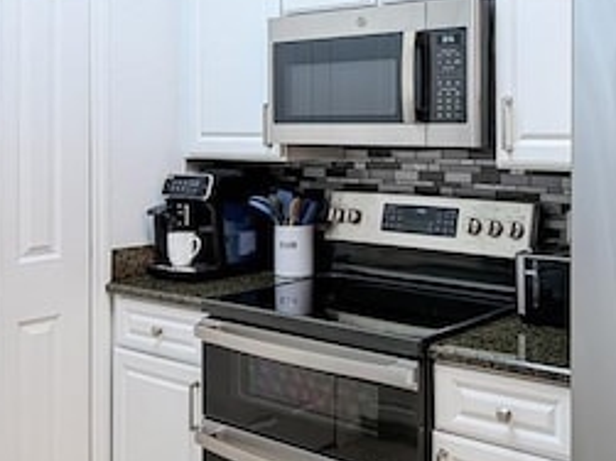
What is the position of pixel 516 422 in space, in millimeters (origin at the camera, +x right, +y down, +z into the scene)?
(454, 412, 1920)

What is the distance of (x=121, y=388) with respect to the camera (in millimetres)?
2935

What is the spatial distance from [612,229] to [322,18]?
1.25 meters

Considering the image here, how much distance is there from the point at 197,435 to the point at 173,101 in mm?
1174

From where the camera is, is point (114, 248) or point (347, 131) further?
point (114, 248)

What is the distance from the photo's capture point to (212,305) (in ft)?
8.26

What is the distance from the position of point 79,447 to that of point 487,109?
171cm

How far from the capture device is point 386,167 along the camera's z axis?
2.83 metres

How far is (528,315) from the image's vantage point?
2179mm

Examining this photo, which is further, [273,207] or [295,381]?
[273,207]

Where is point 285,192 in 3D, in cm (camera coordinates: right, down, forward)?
(-7, -14, 302)

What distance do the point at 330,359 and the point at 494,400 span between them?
0.43 m

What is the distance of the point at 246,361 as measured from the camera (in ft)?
7.97

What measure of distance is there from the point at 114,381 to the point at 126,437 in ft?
0.60

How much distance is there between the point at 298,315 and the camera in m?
2.33

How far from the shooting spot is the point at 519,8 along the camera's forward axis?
2133 mm

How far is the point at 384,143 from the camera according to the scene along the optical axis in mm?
2407

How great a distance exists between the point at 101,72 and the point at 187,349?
0.94 metres

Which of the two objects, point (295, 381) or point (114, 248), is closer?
point (295, 381)

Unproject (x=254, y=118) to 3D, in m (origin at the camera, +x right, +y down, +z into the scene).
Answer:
(-0.17, -0.37, 2.85)

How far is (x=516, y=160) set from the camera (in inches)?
86.0
